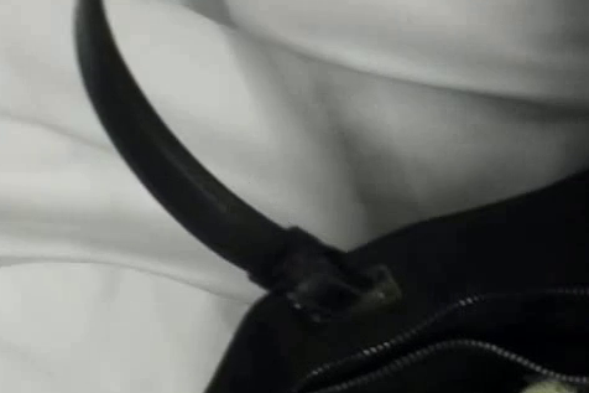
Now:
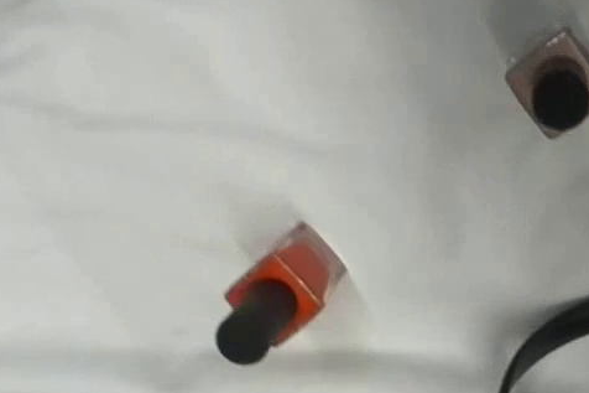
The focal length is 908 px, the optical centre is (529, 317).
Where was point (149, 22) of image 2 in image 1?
out of view
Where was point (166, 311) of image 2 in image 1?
out of view
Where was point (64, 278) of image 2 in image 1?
out of view
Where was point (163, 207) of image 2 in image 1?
out of view
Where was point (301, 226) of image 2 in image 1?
out of view
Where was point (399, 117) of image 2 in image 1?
out of view
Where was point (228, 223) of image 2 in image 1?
out of view
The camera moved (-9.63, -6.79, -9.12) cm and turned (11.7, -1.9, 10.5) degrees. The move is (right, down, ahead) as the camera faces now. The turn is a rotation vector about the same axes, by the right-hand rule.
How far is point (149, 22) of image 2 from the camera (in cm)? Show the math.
Match in image 1: out of view, so can't triangulate
Estimated depth ≈ 32.6 cm
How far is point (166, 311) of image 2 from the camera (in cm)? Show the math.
Match in image 1: out of view, so can't triangulate
Estimated depth ≈ 36.6 cm
